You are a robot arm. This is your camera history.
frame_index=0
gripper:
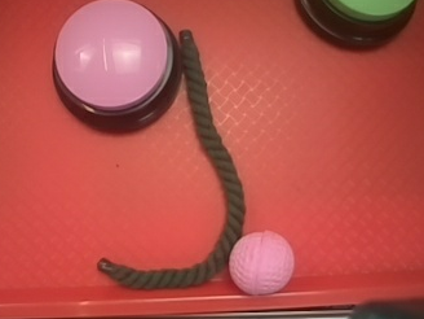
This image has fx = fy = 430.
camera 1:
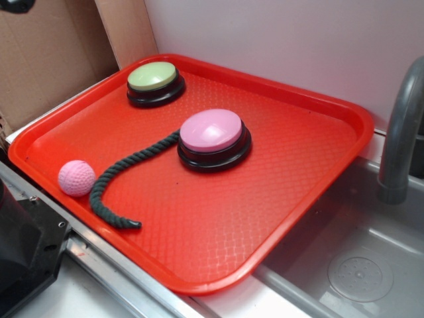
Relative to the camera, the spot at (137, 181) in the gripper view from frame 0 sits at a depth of 11.7in.
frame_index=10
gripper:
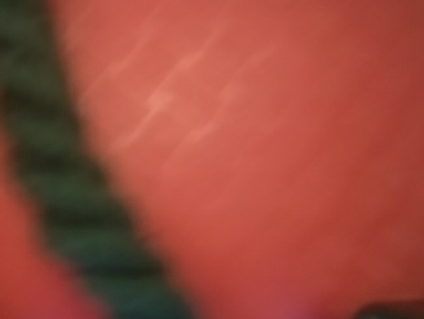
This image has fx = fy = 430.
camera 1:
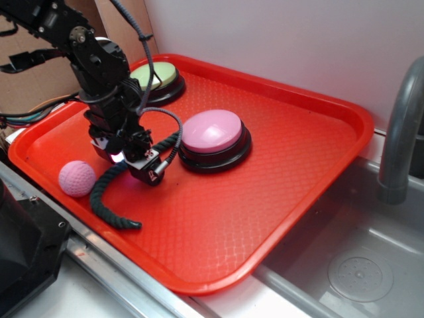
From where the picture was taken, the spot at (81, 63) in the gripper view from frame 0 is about 11.0in away.
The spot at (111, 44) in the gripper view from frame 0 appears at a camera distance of 11.0in.
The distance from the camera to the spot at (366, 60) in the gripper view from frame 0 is 12.7in.
